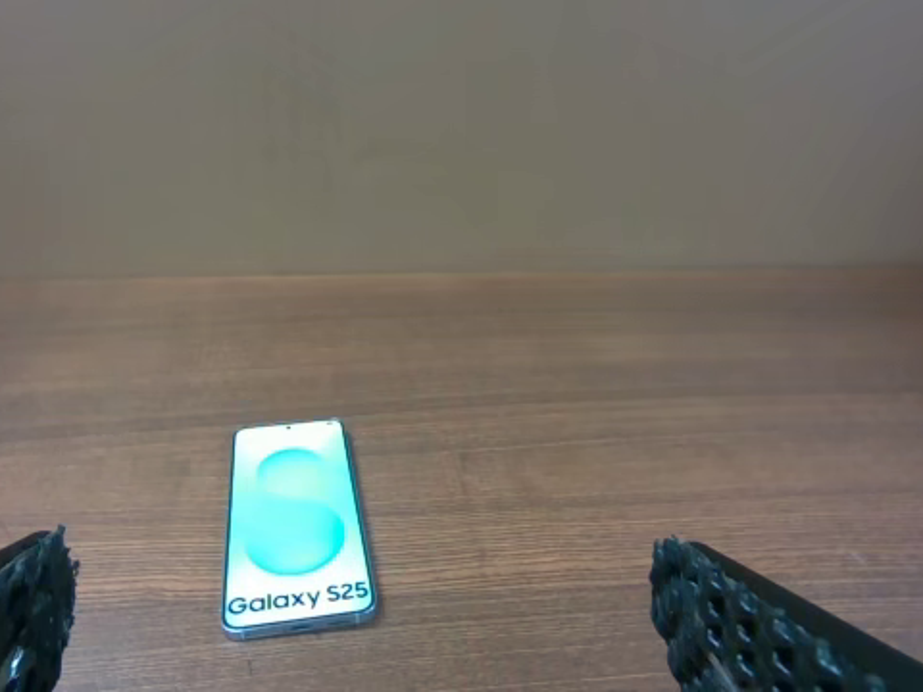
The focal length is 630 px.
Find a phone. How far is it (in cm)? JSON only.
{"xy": [300, 579], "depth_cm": 29.0}
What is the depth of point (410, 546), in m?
0.319
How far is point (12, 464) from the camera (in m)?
0.371
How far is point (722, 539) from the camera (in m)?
0.325
